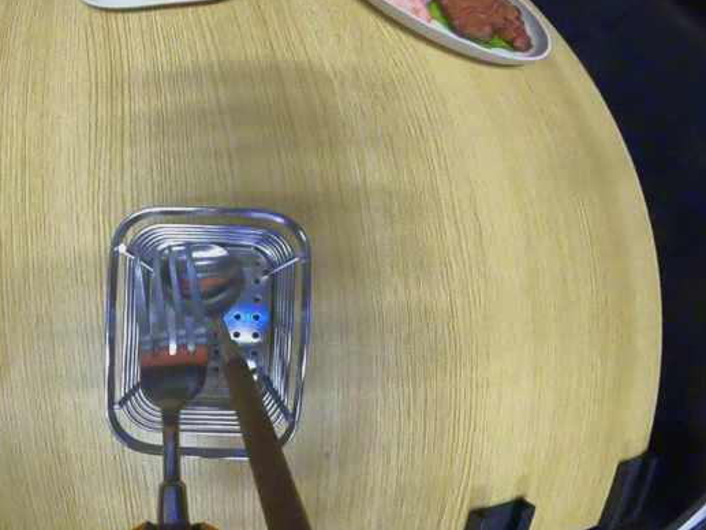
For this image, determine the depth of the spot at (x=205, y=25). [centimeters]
28.0
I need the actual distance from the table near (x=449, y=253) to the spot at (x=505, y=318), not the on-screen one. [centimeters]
6.6
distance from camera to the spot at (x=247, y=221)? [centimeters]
26.0
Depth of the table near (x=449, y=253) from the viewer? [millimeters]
298
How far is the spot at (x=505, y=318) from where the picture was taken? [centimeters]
30.5
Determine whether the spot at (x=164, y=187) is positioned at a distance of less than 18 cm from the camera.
nope
